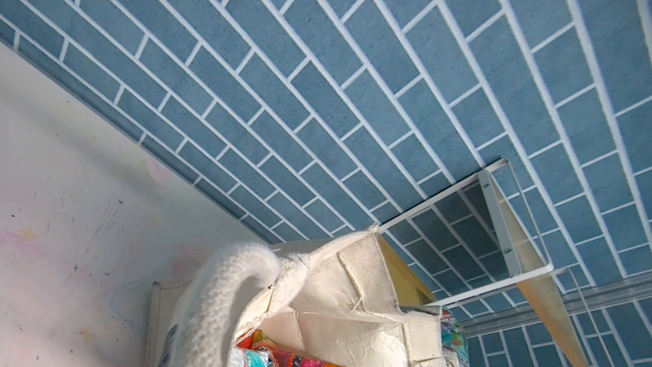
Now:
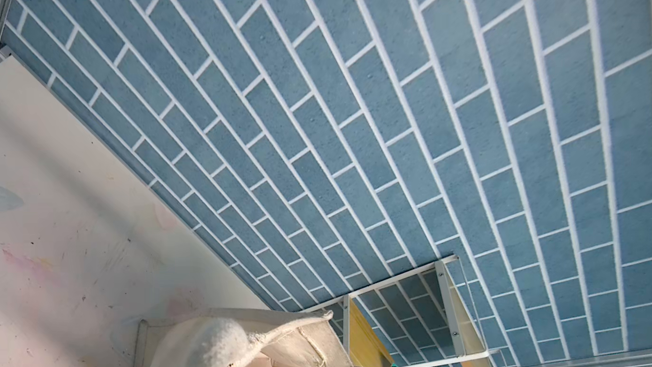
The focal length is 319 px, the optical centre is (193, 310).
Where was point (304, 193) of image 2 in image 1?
[310, 116]
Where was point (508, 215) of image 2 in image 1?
[572, 93]
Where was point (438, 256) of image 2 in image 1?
[481, 164]
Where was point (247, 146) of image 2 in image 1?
[237, 71]
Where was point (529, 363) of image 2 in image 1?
[608, 280]
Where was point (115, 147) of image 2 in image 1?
[95, 104]
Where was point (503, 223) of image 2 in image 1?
[565, 106]
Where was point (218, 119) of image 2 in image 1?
[200, 45]
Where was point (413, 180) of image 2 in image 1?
[442, 72]
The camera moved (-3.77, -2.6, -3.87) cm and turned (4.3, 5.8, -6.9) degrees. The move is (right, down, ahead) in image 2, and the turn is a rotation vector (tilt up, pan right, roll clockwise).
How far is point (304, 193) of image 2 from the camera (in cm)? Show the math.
Same point in image 1: (310, 116)
Lens distortion: small, but non-square pixels can throw off triangulation
Depth ≈ 55.9 cm
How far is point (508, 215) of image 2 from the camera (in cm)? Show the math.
Same point in image 1: (572, 93)
Lens distortion: small, but non-square pixels can throw off triangulation
Depth ≈ 50.9 cm
